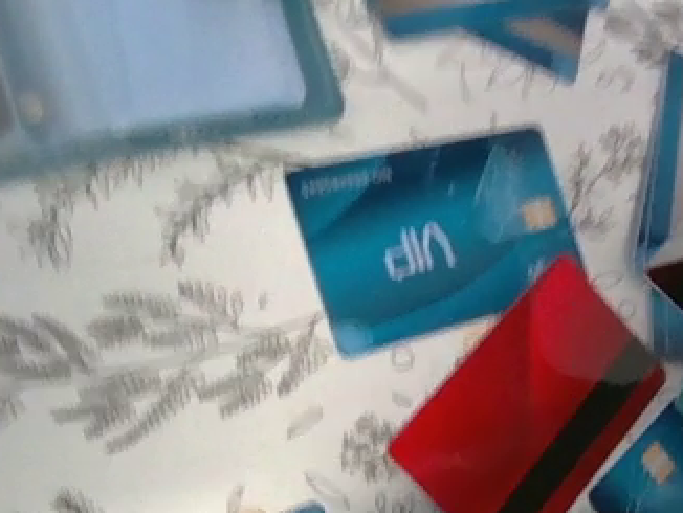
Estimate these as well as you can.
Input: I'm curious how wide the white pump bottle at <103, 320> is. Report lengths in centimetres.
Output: No white pump bottle in this image.
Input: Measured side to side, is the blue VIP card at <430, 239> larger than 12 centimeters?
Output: No.
